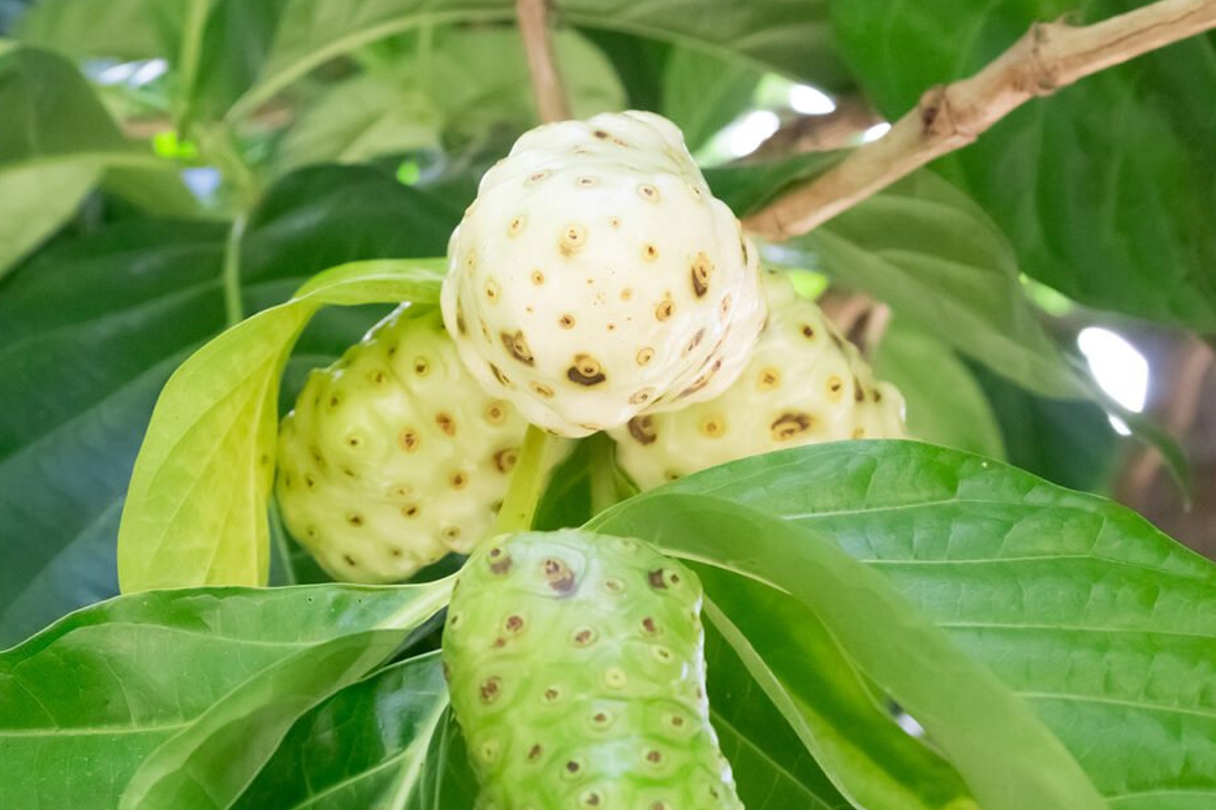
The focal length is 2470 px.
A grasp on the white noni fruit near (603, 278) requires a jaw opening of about 5.2 centimetres.
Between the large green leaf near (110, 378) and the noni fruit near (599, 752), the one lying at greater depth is the large green leaf.
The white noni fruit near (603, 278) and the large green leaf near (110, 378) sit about 22.2 centimetres from each other.
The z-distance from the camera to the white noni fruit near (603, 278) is 41.8 centimetres.
